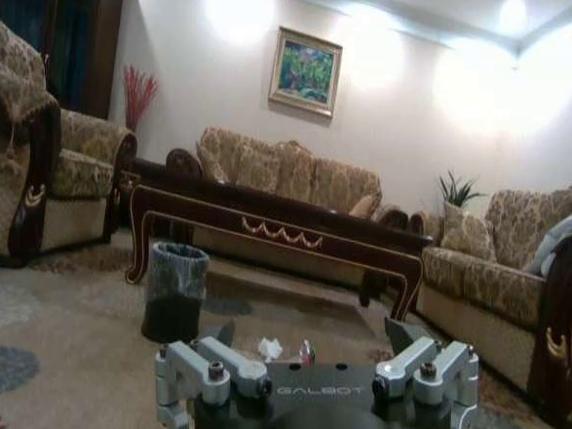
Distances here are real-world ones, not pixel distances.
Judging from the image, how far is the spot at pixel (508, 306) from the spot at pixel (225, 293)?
around 1.560 m
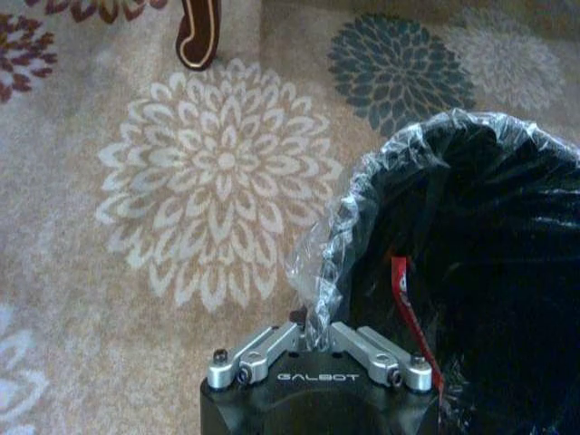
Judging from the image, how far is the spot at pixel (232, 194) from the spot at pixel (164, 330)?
around 0.203 m
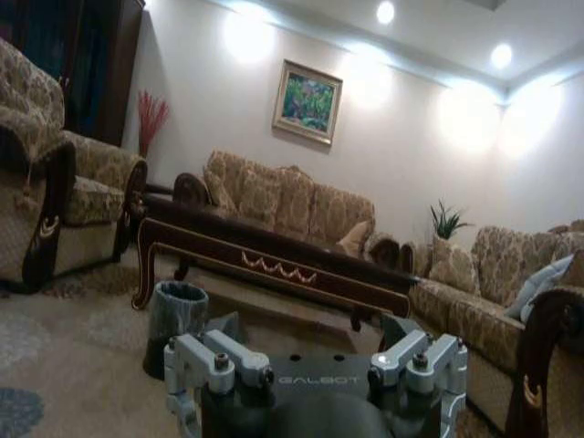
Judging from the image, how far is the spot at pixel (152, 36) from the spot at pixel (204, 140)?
around 1.142 m
